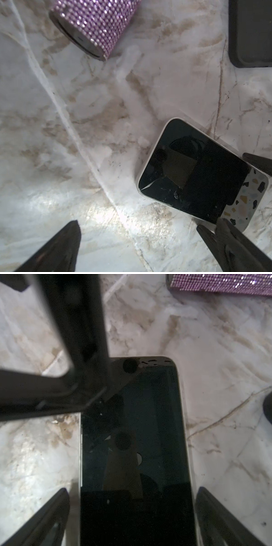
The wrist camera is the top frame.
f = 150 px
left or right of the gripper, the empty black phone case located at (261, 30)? Going by the photo, right.
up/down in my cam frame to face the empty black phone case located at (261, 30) In the picture, up.
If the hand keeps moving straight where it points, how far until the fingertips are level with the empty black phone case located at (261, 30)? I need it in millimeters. The empty black phone case located at (261, 30) is 111mm ahead.
